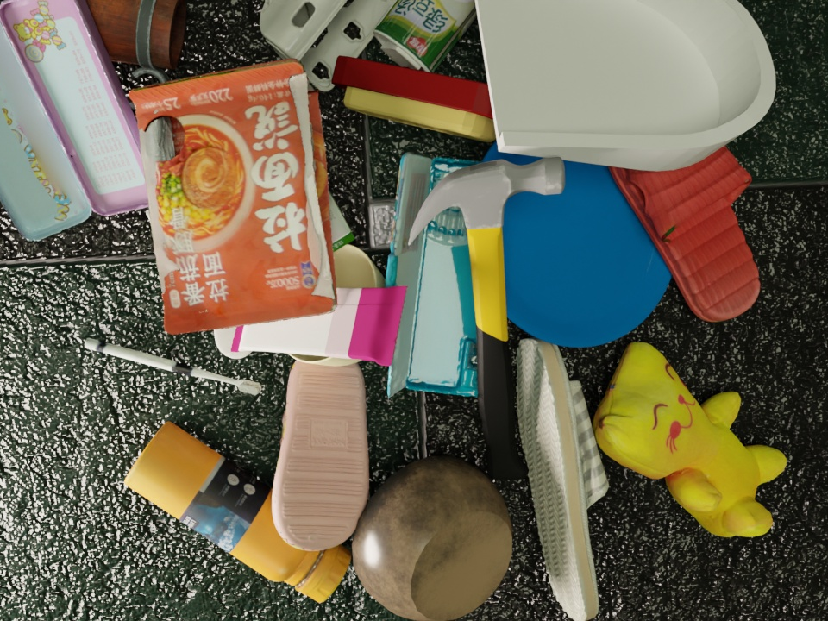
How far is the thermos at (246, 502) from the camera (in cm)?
80.6
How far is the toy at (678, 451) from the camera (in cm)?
76.4
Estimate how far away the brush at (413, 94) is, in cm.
70.3
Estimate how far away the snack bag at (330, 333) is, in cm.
71.6
